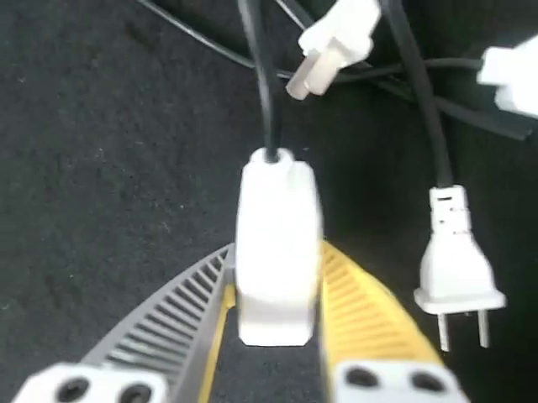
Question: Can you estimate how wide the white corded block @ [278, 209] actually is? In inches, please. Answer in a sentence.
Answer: In reality, the white corded block @ [278, 209] is 0.9 inches wide.

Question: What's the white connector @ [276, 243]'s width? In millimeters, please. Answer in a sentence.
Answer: The span of the white connector @ [276, 243] from edge to edge is 22 millimeters.

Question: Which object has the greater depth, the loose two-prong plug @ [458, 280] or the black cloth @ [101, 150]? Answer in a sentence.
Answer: Between the loose two-prong plug @ [458, 280] and the black cloth @ [101, 150], the greater distance from the camera belongs to the black cloth.

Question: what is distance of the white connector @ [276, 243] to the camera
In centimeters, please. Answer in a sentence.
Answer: The distance from the camera to the white connector @ [276, 243] is 9.9 centimeters.

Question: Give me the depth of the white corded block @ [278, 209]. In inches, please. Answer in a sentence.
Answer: The white corded block @ [278, 209] appears at a camera distance of 3.9 inches.

